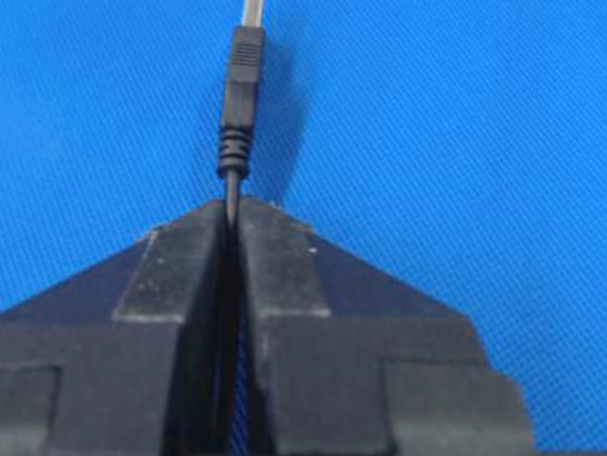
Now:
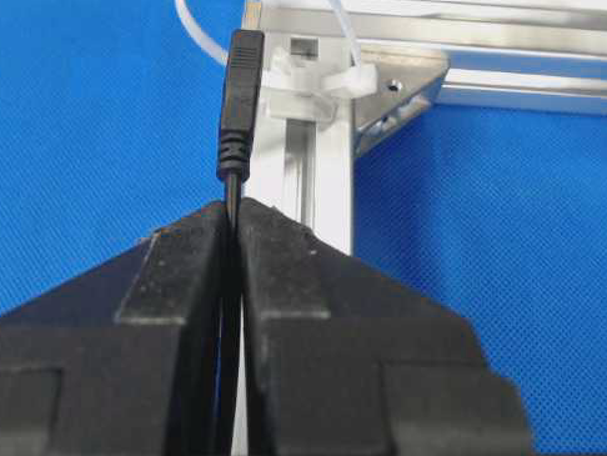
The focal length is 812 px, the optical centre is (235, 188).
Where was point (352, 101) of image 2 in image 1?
out of view
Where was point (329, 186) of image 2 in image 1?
out of view
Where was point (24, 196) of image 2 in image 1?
out of view
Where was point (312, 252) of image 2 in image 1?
on the gripper
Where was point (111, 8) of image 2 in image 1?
out of view
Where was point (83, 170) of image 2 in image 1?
out of view
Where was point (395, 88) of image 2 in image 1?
out of view
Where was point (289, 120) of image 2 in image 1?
out of view
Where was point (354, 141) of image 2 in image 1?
out of view
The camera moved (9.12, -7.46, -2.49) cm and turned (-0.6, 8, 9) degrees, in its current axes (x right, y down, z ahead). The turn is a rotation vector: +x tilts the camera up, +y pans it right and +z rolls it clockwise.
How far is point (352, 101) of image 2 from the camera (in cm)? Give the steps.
Same point in image 1: out of view, so can't triangulate
Depth by eye: about 22.8 cm
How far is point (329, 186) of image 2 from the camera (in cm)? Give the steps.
Same point in image 1: out of view, so can't triangulate
Depth by eye: about 21.6 cm
